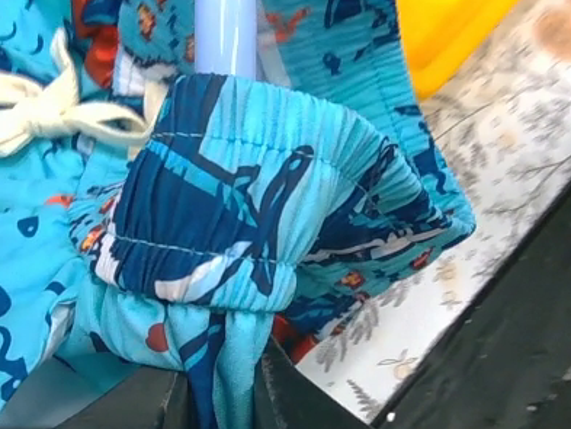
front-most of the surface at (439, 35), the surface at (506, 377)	The surface at (506, 377).
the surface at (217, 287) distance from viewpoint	10.4 centimetres.
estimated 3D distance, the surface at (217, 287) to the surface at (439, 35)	32.4 centimetres.
